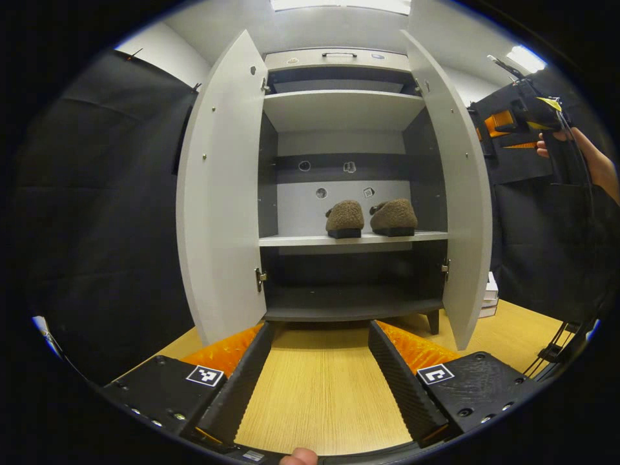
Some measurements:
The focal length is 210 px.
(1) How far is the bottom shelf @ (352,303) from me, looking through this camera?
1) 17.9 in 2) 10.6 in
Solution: 1)
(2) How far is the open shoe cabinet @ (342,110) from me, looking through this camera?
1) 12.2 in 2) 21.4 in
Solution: 2)
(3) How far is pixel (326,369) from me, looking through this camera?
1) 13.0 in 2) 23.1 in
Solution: 1)
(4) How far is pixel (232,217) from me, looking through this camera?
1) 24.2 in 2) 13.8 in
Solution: 2)
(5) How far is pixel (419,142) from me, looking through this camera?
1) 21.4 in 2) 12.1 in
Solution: 1)
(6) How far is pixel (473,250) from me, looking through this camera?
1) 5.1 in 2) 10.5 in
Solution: 2)
